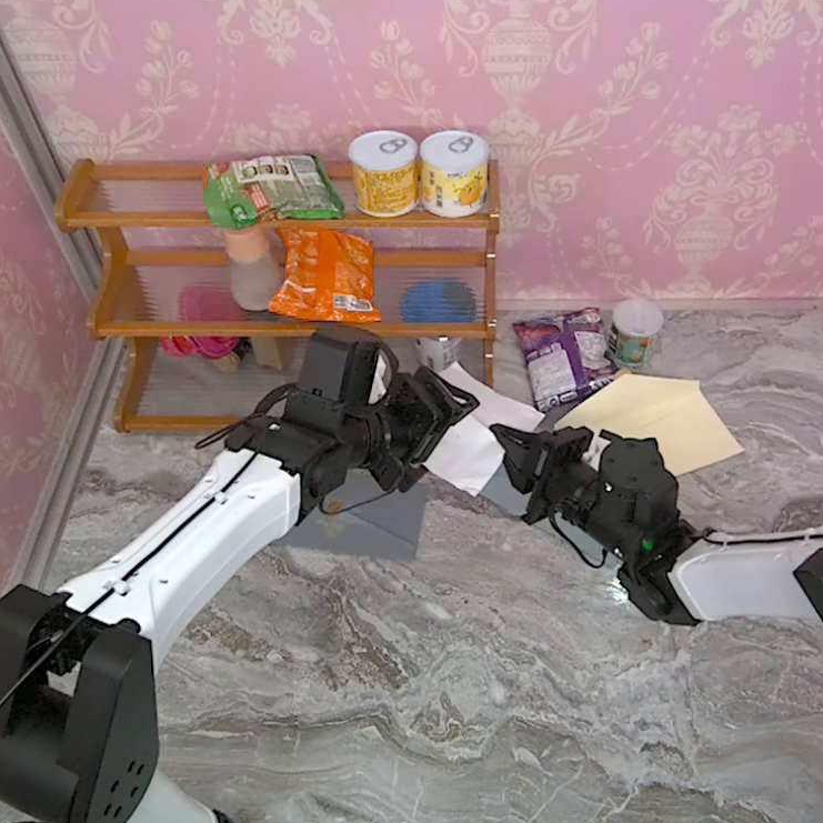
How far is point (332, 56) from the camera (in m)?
0.957
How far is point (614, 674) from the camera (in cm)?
88.5
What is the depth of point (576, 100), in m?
0.997
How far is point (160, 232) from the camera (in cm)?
116.9
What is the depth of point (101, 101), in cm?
100.2
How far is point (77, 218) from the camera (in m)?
0.922
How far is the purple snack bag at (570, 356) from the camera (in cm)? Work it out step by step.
Endpoints: (527, 367), (612, 346)
Real size ~ 12.6 cm
Apparent size = sqrt((612 - 527)**2 + (367 - 346)**2) = 88 px
Focal length ~ 830 px
Distance = focal length * real size / apparent size = 830 * 12.6 / 88 = 118.8 cm
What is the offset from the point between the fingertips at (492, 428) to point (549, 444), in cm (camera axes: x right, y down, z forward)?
5.2, 1.1, -9.1
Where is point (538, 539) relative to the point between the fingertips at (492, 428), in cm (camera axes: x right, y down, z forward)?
5.8, 13.8, 9.3
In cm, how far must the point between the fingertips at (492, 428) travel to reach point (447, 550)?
17.9
